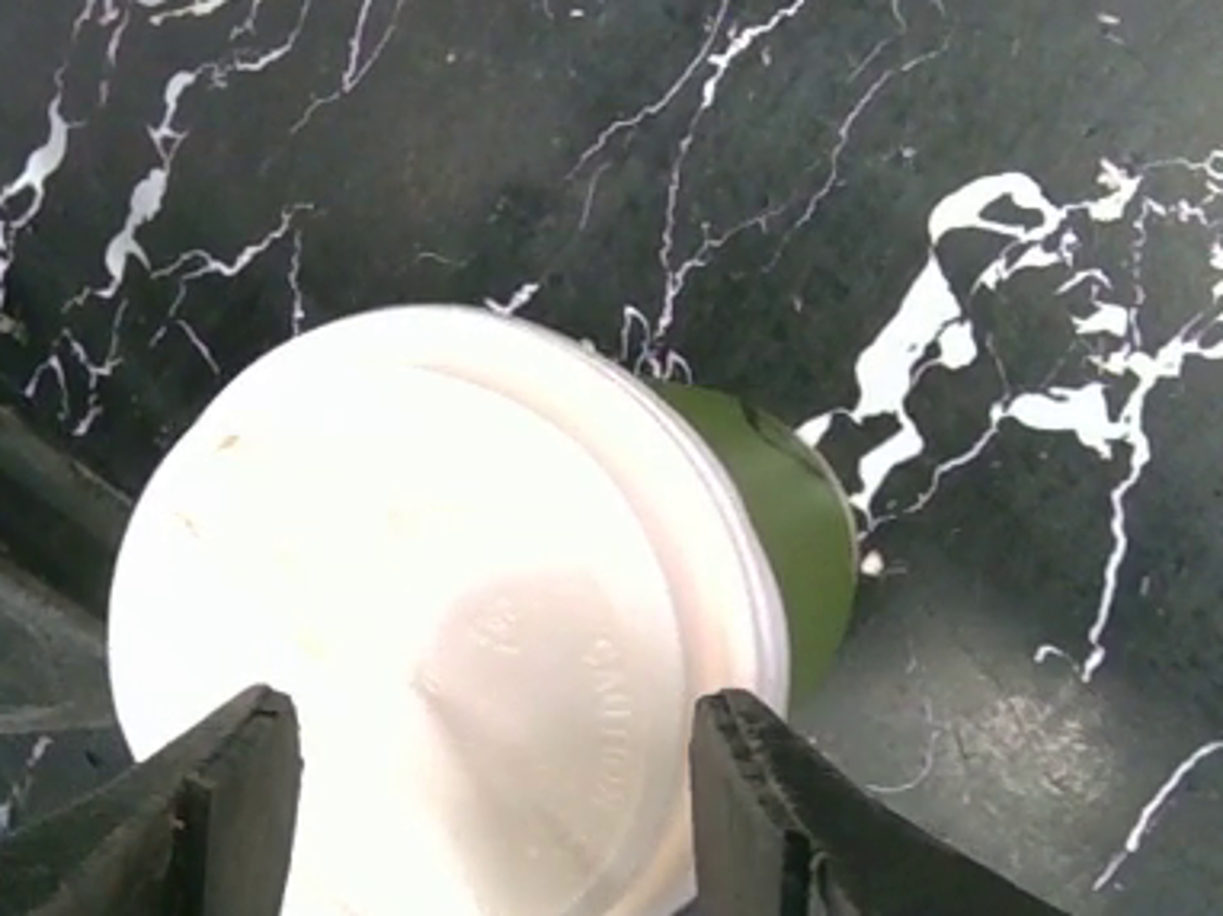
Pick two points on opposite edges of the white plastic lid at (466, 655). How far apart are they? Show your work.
True size ≈ 8.4 cm
Endpoints: (238, 382), (676, 905)
Size in pixels = √((676 − 238)² + (905 − 382)²) = 682 px
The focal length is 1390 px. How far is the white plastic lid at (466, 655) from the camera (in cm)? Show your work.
Distance from the camera = focal length × true size ÷ size in pixels = 1390 × 8.4 ÷ 682 = 17.1 cm
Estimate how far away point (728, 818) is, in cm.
11.5
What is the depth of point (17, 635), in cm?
18.6
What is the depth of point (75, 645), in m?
0.186
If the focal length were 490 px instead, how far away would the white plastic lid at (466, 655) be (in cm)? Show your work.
Distance from the camera = focal length × true size ÷ size in pixels = 490 × 8.4 ÷ 682 = 6.0 cm
